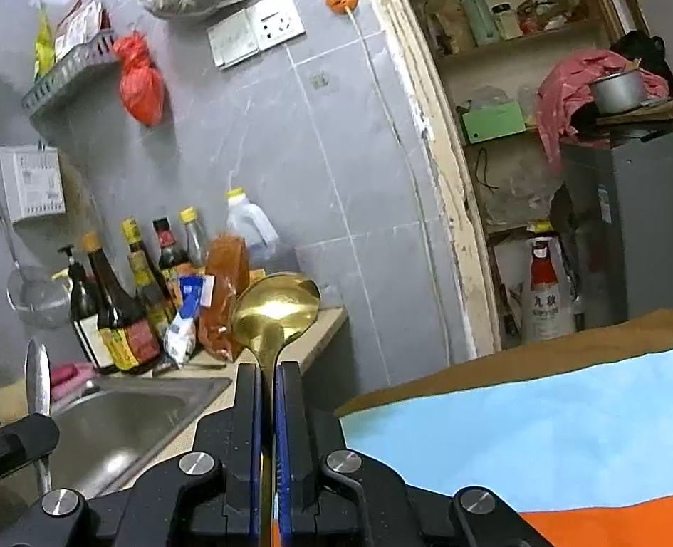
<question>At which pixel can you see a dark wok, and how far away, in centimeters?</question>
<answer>No dark wok visible.</answer>
<question>Give the pixel coordinates of the gold spoon.</question>
<answer>(275, 311)</answer>
